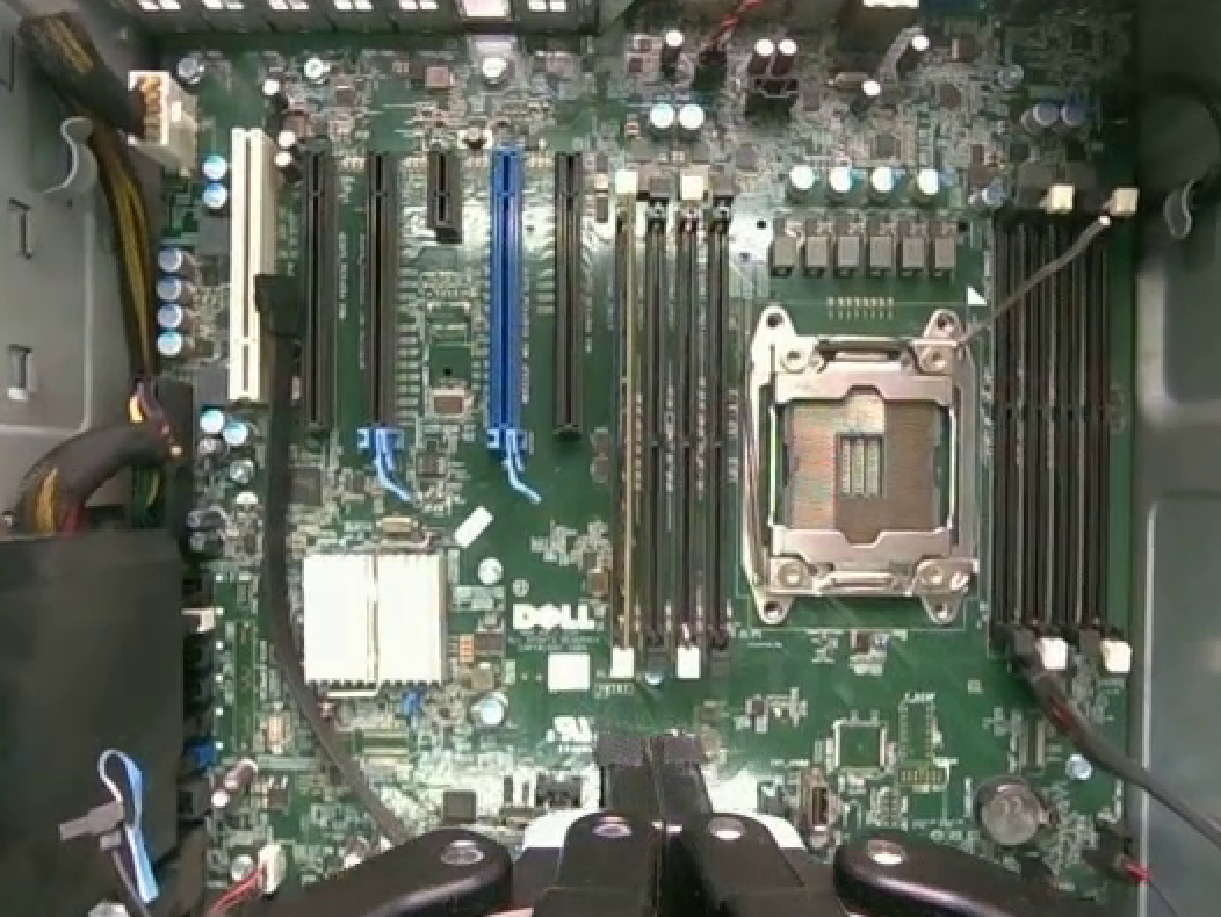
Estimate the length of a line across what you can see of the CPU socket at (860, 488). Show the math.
True size ≈ 8.6 cm
Endpoints: (860, 335), (860, 597)
Size in the image = 597 - 335 = 262 px
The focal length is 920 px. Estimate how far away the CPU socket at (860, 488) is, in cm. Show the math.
Depth = focal length * true size / size in the image = 920 * 8.6 / 262 = 30.2 cm
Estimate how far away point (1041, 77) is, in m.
0.304
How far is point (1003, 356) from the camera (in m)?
0.299
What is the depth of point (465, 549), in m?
0.304
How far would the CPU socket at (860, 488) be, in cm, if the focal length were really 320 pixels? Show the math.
Depth = focal length * true size / size in the image = 320 * 8.6 / 262 = 10.5 cm
